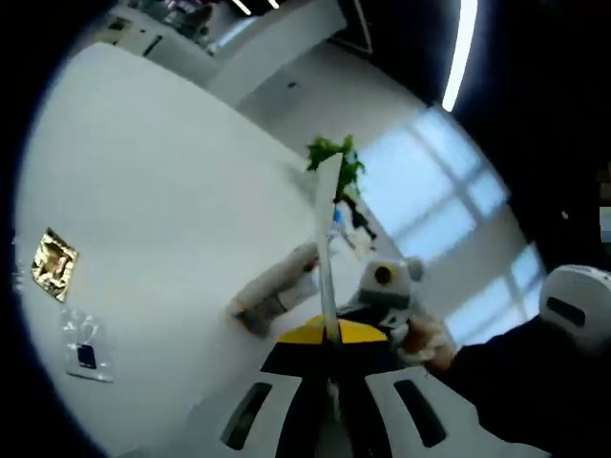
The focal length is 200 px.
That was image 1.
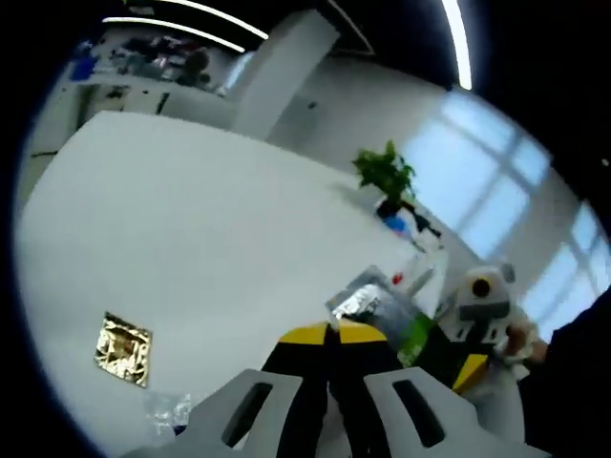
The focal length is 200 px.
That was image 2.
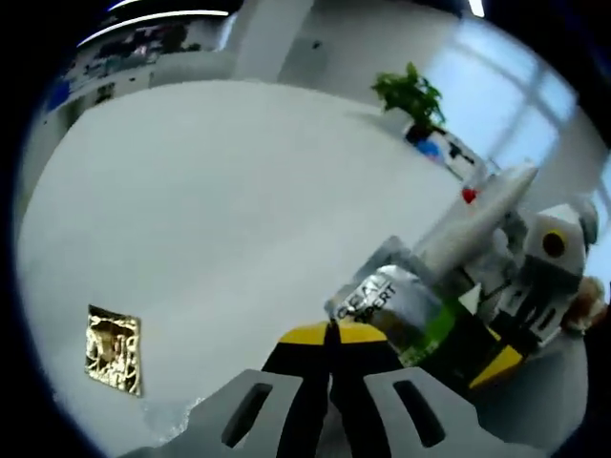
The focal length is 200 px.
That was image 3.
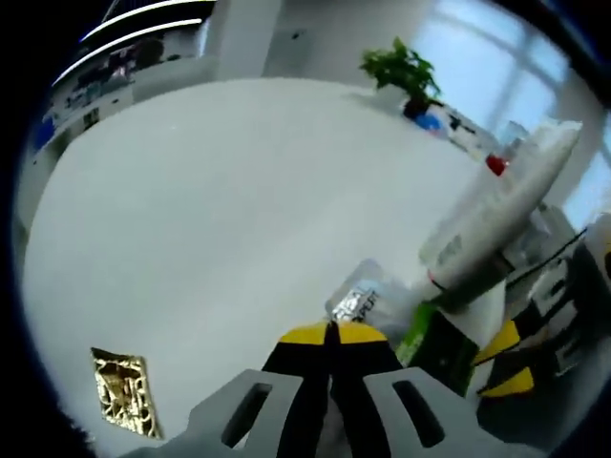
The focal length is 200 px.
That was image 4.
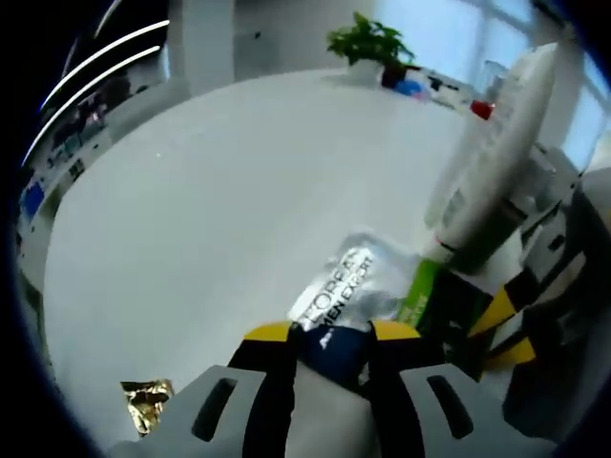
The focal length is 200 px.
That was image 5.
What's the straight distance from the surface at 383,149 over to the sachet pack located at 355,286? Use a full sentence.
Measured in 3D, the distance from the surface at 383,149 to the sachet pack located at 355,286 is 22.5 cm.
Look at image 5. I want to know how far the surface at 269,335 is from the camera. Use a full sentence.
By my estimate, the surface at 269,335 is 8.6 cm from the camera.
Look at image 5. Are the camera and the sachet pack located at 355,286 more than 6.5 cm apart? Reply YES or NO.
YES
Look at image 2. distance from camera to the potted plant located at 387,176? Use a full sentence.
The z-distance from the camera to the potted plant located at 387,176 is 92.5 cm.
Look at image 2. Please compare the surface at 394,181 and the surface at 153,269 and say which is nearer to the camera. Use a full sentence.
For the surface at 394,181 versus the surface at 153,269, closer to the camera is the surface at 153,269.
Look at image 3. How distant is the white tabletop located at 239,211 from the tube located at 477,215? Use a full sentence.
The Euclidean distance from the tube located at 477,215 to the white tabletop located at 239,211 measures 21.8 cm.
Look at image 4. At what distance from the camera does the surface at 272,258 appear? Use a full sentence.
Along the camera's viewing axis, the surface at 272,258 is 15.9 cm out.
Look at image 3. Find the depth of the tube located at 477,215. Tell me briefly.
The depth of the tube located at 477,215 is 10.7 cm.
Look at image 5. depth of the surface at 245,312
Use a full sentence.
The estimated depth of the surface at 245,312 from the camera is 12.6 cm.
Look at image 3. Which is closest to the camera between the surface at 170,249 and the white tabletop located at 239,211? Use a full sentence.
Measured from the camera, the closer of the surface at 170,249 and the white tabletop located at 239,211 is the surface at 170,249.
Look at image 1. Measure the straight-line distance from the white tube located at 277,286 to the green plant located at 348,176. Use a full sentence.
The Euclidean distance from the white tube located at 277,286 to the green plant located at 348,176 measures 92.2 cm.
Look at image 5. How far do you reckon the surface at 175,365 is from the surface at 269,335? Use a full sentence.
A straight line from the surface at 175,365 to the surface at 269,335 would be 9.2 cm long.
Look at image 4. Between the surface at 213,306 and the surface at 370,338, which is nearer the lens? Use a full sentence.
Between the surface at 370,338 and the surface at 213,306, the one that comes first in depth is the surface at 370,338.
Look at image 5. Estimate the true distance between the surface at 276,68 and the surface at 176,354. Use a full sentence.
The distance separating the surface at 276,68 and the surface at 176,354 is roughly 307.3 cm.
